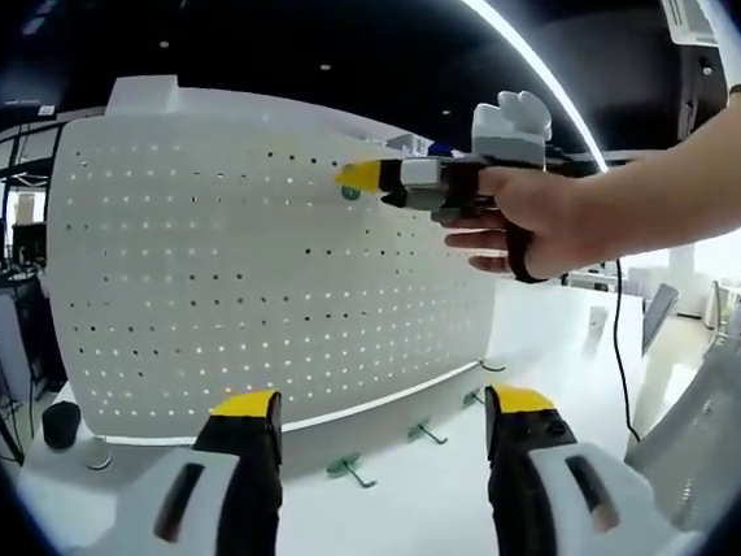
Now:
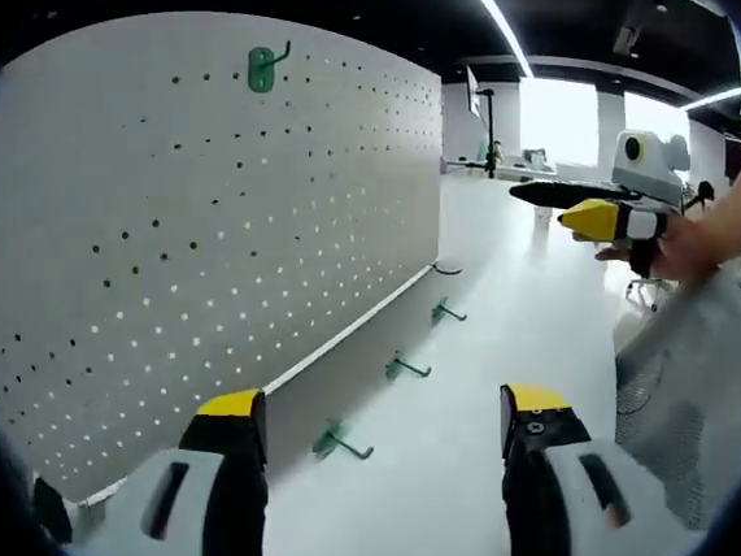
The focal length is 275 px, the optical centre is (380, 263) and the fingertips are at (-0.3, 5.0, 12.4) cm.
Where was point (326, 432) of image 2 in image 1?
[342, 459]
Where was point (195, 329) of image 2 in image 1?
[247, 359]
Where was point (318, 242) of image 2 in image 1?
[364, 322]
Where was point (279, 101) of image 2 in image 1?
[364, 208]
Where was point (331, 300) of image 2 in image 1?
[365, 373]
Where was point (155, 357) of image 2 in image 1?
[210, 366]
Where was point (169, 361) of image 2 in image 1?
[220, 373]
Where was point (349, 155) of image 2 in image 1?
[412, 256]
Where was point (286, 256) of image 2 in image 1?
[334, 327]
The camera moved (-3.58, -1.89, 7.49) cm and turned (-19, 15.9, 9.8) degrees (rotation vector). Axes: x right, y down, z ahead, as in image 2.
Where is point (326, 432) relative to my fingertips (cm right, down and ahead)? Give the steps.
Match in image 1: (342, 459)
Lens distortion: too large to triangulate
Estimated depth ≈ 20.8 cm
Right of the camera ≈ -4.8 cm
Down from the camera ≈ 15.0 cm
From the fingertips = (right, down, depth) − fingertips = (-4.8, 15.0, 20.8) − (-0.3, 5.0, 12.4) = (-4.5, 10.0, 8.4) cm
Between the fingers? no
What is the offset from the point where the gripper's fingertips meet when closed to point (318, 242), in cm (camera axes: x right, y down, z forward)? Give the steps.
Match in image 1: (364, 322)
Lens distortion: too large to triangulate
Estimated depth ≈ 28.4 cm
Right of the camera ≈ -6.5 cm
Down from the camera ≈ -2.3 cm
From the fingertips = (right, down, depth) − fingertips = (-6.5, -2.3, 28.4) − (-0.3, 5.0, 12.4) = (-6.2, -7.3, 16.0) cm
Between the fingers? no
